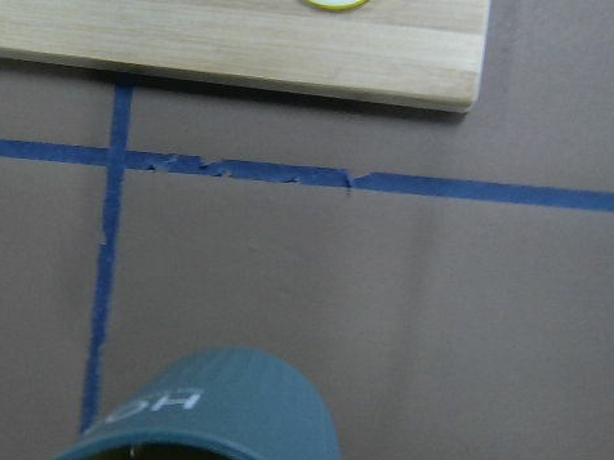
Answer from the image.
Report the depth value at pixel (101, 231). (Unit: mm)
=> 321
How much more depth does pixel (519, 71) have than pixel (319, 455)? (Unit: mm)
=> 148
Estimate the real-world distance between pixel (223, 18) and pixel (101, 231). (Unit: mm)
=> 130
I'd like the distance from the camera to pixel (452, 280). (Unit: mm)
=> 307
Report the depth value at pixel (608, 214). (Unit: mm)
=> 302
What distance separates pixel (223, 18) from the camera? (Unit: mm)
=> 304
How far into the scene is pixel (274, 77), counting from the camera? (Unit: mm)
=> 301
